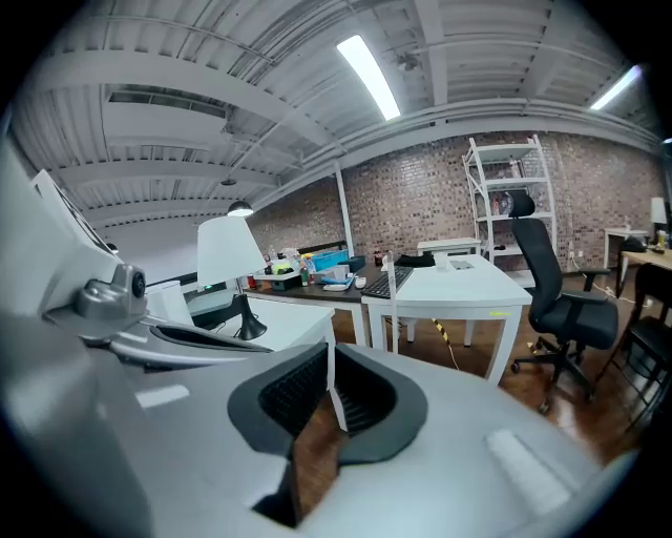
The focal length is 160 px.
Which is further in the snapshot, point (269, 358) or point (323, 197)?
point (323, 197)

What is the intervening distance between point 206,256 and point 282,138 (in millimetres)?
2920

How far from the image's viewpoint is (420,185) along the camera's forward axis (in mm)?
2198

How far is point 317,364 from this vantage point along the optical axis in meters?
0.090

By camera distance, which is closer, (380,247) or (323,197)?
(380,247)

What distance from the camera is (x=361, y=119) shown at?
2.041m

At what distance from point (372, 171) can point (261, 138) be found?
1.836 meters

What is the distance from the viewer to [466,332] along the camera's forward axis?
39.36 inches

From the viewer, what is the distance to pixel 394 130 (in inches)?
75.60

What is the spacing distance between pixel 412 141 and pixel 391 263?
9.035 feet

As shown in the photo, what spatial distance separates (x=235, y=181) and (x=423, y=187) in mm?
3209

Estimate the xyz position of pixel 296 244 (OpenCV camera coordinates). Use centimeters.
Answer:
(-89.9, -51.4, 365.0)

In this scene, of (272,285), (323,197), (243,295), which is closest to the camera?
(243,295)

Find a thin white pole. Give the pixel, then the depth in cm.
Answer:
(393, 305), 53.5 cm

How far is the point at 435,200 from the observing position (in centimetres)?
214.3

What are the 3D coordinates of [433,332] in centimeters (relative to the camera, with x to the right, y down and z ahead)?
(93.0, 62.9, 129.7)

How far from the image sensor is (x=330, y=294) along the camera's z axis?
2.484 feet

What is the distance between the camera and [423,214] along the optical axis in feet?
7.465
